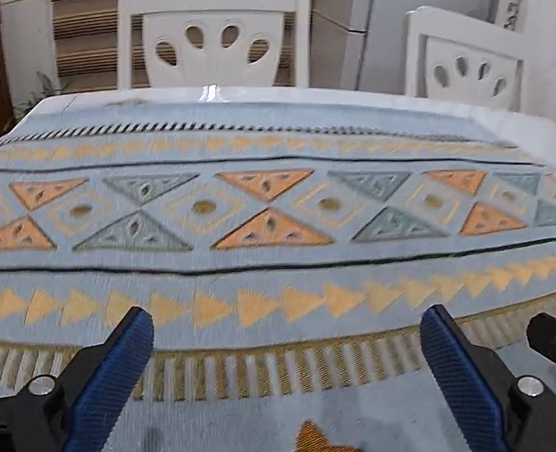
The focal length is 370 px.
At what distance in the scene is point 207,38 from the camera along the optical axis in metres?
0.625

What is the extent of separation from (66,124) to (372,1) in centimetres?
101.1

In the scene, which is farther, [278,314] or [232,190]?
[232,190]

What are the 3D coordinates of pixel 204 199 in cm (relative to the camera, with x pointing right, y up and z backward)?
(-5.8, 2.1, -29.0)

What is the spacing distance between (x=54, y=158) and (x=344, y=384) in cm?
32.8

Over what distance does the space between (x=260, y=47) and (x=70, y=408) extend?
729mm

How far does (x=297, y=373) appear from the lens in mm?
184

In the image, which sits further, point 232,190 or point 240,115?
point 240,115

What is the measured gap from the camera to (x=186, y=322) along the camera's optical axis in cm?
20.2

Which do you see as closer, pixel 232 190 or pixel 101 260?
pixel 101 260

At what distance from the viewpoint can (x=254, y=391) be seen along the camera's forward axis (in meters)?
0.174

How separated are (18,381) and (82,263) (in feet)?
0.311

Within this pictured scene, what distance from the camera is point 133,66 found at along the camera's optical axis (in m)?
0.625

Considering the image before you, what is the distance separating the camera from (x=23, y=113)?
1.579m

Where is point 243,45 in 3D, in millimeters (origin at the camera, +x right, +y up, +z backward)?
(-67, 345, -646)

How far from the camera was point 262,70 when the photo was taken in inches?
26.45

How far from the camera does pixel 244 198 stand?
0.964ft

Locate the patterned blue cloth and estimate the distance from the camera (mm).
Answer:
[225,212], 279 mm
